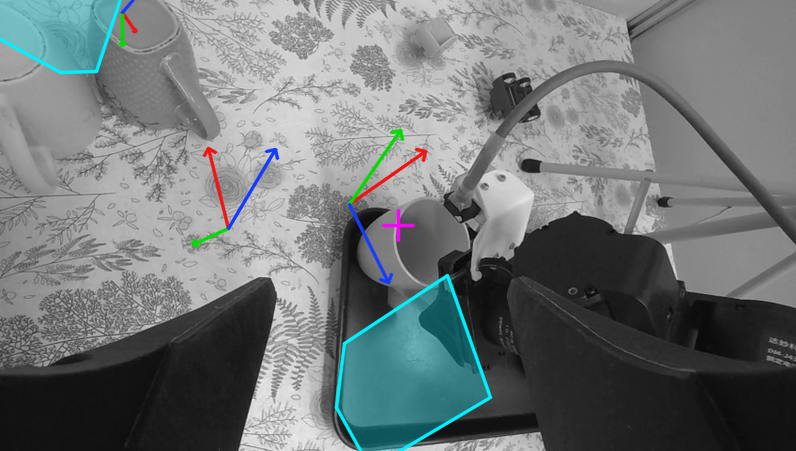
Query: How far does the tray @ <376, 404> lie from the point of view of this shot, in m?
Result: approximately 0.418 m
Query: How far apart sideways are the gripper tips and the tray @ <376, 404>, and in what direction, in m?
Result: left: 0.023 m
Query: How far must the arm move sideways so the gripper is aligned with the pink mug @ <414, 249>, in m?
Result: right: 0.017 m
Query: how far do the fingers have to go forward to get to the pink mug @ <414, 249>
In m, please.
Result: approximately 0.177 m
